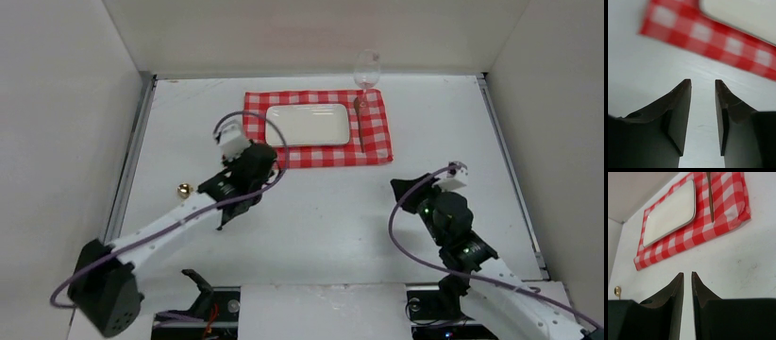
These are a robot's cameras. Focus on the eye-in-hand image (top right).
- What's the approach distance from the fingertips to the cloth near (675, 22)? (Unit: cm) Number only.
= 14.5
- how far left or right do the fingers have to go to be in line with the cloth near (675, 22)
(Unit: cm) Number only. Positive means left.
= 5.2
